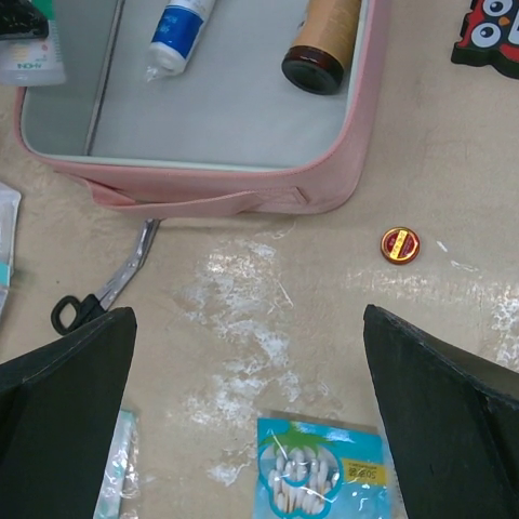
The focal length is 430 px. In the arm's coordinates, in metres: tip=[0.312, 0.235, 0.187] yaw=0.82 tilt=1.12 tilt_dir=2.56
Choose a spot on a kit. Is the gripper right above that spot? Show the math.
Kit: pixel (222, 140)
Spot straight below the gripper: (326, 339)
Gap right in the picture: about -0.076 m
Gap up in the picture: about 0.159 m
Picture right, in the arm's axes = (cos(yaw), sin(yaw)) = (cos(0.82), sin(0.82)) = (0.682, 0.731)
Picture up, in the arm's axes = (-sin(yaw), cos(yaw)) = (-0.731, 0.682)
Move = gap right * picture right + gap up * picture up = -0.076 * (0.682, 0.731) + 0.159 * (-0.731, 0.682) = (-0.168, 0.053) m
Goal = tip + move = (0.312, 0.235) + (-0.168, 0.053) = (0.144, 0.288) m
Length of the move = sqrt((-0.168)^2 + 0.053^2) = 0.176 m
Lined up (within 0.02 m)? 0.176 >= 0.02, so no
